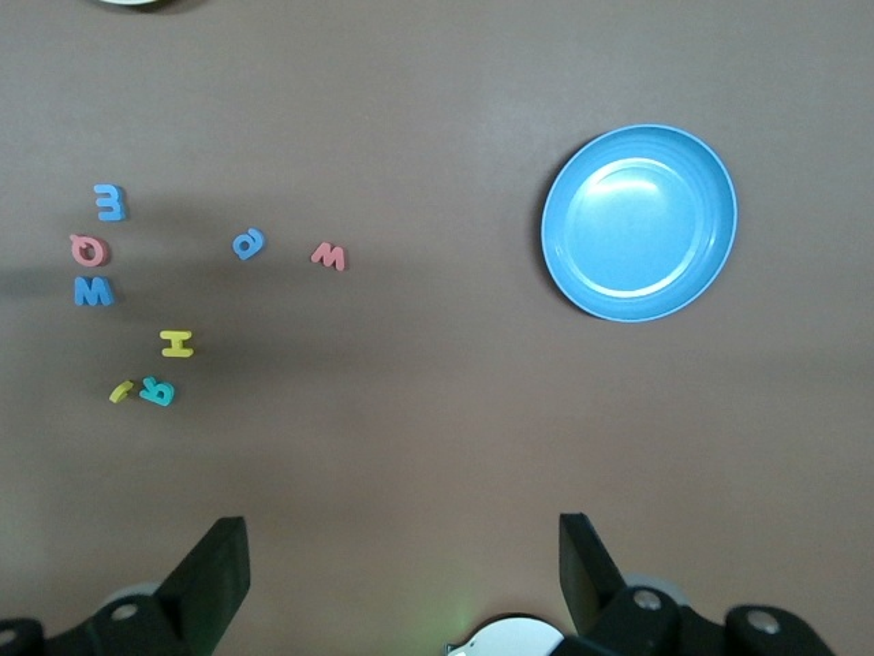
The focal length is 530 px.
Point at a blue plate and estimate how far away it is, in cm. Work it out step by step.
Pixel: (642, 205)
Opposite edges: (542, 223), (736, 223)
Size in pixels = 736 − 542 = 194 px
Physical size ≈ 19.4 cm
Depth = focal length × physical size / size in pixels = 530 × 19.4 / 194 = 53.0 cm
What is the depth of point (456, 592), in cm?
67.3
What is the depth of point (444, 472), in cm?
62.8
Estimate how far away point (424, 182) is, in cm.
54.1
